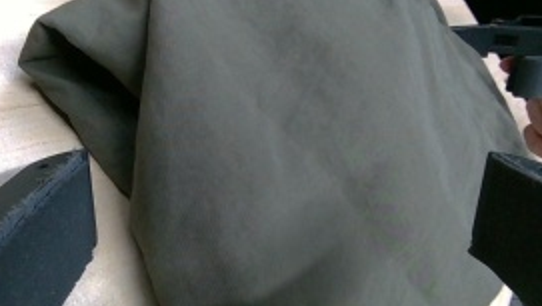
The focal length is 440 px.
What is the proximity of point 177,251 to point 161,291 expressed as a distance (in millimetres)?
10

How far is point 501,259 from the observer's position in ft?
0.314

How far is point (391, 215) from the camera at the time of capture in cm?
13.2

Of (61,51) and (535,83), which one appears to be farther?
(535,83)

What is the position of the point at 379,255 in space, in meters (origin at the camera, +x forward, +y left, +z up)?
(0.126, -0.030, -0.029)

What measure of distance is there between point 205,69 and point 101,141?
0.032 m

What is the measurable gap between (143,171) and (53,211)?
0.099ft

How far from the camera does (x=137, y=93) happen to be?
0.345 feet

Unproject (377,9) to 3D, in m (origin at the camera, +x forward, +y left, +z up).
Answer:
(0.155, -0.038, 0.051)

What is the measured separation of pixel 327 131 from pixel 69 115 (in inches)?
2.70

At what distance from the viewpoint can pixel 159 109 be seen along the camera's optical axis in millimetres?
95

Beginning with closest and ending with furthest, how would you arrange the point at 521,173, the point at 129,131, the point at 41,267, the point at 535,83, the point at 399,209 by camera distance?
the point at 41,267
the point at 521,173
the point at 129,131
the point at 399,209
the point at 535,83

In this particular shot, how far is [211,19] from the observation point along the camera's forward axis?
110 millimetres

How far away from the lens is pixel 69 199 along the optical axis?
0.238 ft

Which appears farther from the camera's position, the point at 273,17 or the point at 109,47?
the point at 273,17

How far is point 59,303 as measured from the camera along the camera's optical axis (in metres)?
0.072

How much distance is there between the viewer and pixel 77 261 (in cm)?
7.9

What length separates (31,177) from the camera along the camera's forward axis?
0.067 metres

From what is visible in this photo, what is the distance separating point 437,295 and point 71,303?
0.360 ft

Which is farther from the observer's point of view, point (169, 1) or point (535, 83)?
point (535, 83)

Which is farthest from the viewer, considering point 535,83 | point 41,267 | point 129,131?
point 535,83

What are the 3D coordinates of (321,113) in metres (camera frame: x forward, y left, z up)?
(0.124, -0.014, 0.011)

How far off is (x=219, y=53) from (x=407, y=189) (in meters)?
0.073
